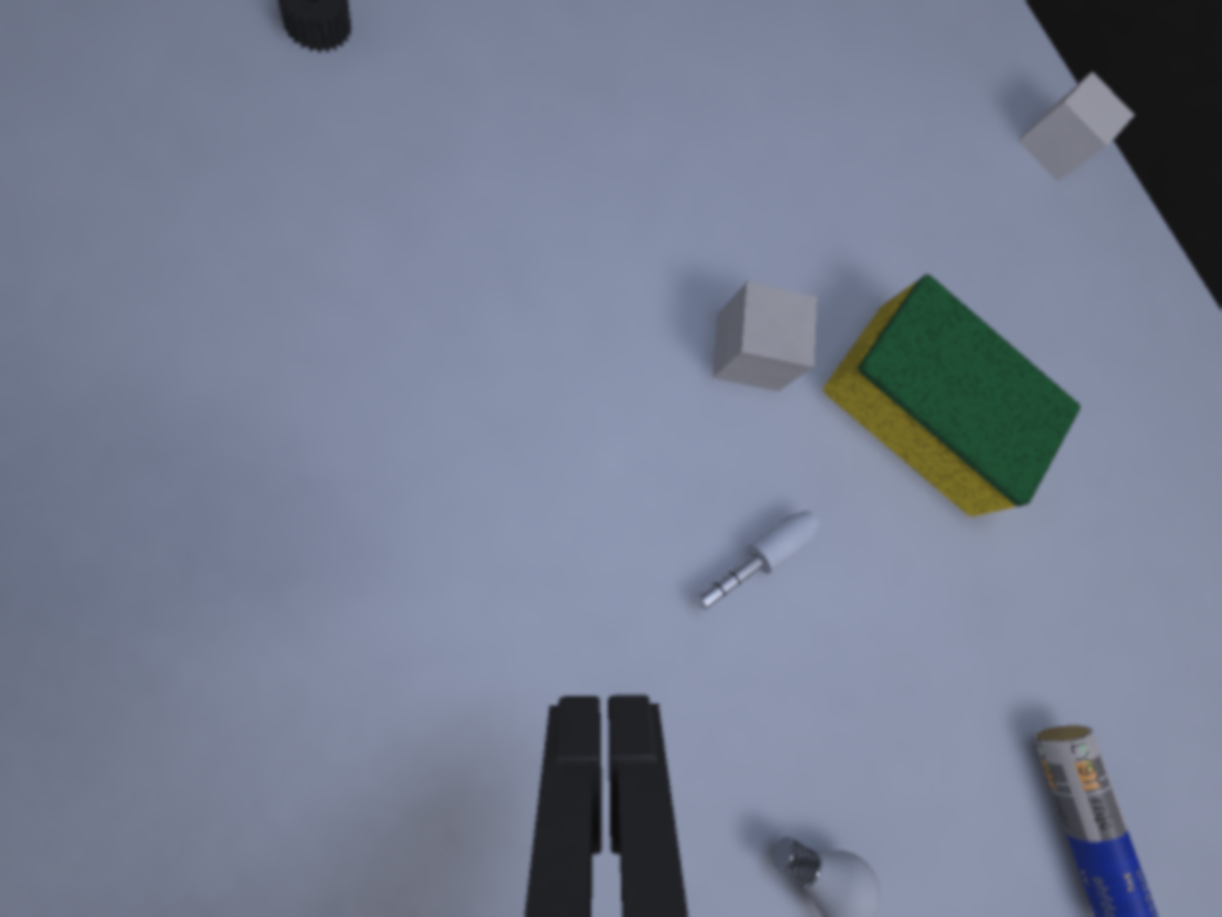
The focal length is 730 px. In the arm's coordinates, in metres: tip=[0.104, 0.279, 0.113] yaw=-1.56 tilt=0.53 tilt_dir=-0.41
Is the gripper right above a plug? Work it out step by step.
Plug: at (764, 554)
Spot straight below the gripper: (534, 698)
Gap right in the image ≈ 0.085 m
Gap up in the image ≈ 0.049 m
Image right, in the arm's axes = (cos(yaw), sin(yaw)) = (cos(-1.56), sin(-1.56)) = (0.011, -1.000)
Image up, in the arm's axes = (-sin(yaw), cos(yaw)) = (1.000, 0.011)
Move = gap right · image right + gap up · image up = 0.085 · (0.011, -1.000) + 0.049 · (1.000, 0.011) = (0.050, -0.084) m
Target = tip + move = (0.104, 0.279) + (0.050, -0.084) = (0.154, 0.195) m
Distance to move = √(0.050² + (-0.084)²) = 0.098 m
Lined up (within 0.02 m)? 0.098 ≥ 0.02, so no
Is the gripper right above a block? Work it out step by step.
Block: at (764, 337)
Spot straight below the gripper: (534, 698)
Gap right in the image ≈ 0.082 m
Gap up in the image ≈ 0.130 m
Image right, in the arm's axes = (cos(yaw), sin(yaw)) = (cos(-1.56), sin(-1.56)) = (0.011, -1.000)
Image up, in the arm's axes = (-sin(yaw), cos(yaw)) = (1.000, 0.011)
Move = gap right · image right + gap up · image up = 0.082 · (0.011, -1.000) + 0.130 · (1.000, 0.011) = (0.131, -0.081) m
Target = tip + move = (0.104, 0.279) + (0.131, -0.081) = (0.235, 0.198) m
Distance to move = √(0.131² + (-0.081)²) = 0.154 m
Lined up (within 0.02 m)? 0.154 ≥ 0.02, so no
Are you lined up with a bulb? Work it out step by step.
Bulb: at (831, 879)
Spot straight below the gripper: (534, 698)
Gap right in the image ≈ 0.098 m
Gap up in the image ≈ -0.060 m
Image right, in the arm's axes = (cos(yaw), sin(yaw)) = (cos(-1.56), sin(-1.56)) = (0.011, -1.000)
Image up, in the arm's axes = (-sin(yaw), cos(yaw)) = (1.000, 0.011)
Move = gap right · image right + gap up · image up = 0.098 · (0.011, -1.000) + (-0.060) · (1.000, 0.011) = (-0.059, -0.099) m
Target = tip + move = (0.104, 0.279) + (-0.059, -0.099) = (0.045, 0.180) m
Distance to move = √((-0.059)² + (-0.099)²) = 0.115 m
Lined up (within 0.02 m)? 0.115 ≥ 0.02, so no
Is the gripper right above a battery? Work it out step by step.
Battery: at (1095, 822)
Spot straight below the gripper: (534, 698)
Gap right in the image ≈ 0.209 m
Gap up in the image ≈ -0.050 m
Image right, in the arm's axes = (cos(yaw), sin(yaw)) = (cos(-1.56), sin(-1.56)) = (0.011, -1.000)
Image up, in the arm's axes = (-sin(yaw), cos(yaw)) = (1.000, 0.011)
Move = gap right · image right + gap up · image up = 0.209 · (0.011, -1.000) + (-0.050) · (1.000, 0.011) = (-0.048, -0.210) m
Target = tip + move = (0.104, 0.279) + (-0.048, -0.210) = (0.056, 0.069) m
Distance to move = √((-0.048)² + (-0.210)²) = 0.215 m
Lined up (within 0.02 m)? 0.215 ≥ 0.02, so no
